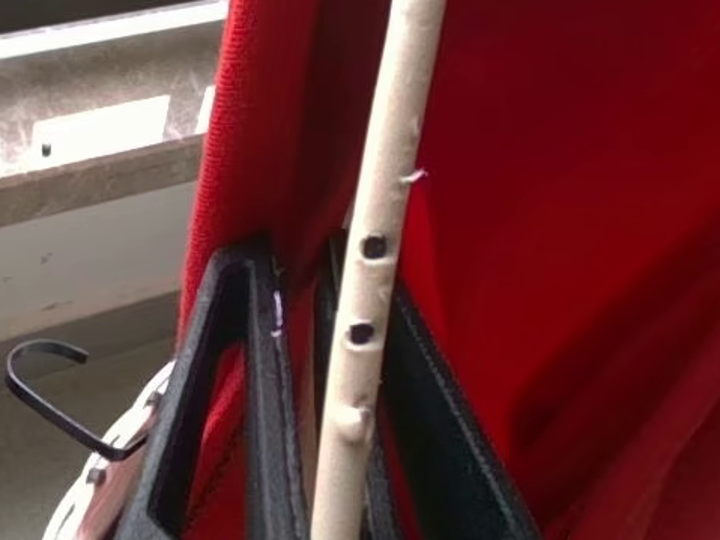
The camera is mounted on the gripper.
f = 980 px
[request] what is distance of point x=53, y=45 to the camera
[reply] 0.590 metres
[request] What's the depth of point x=78, y=193 in this frame?
[reply] 0.565 metres
[request] For this image, determine the depth of point x=552, y=137.
[reply] 0.156 metres
[request] Answer this for the image: point x=24, y=433 closer to the camera than point x=522, y=69? True or false?
[reply] false
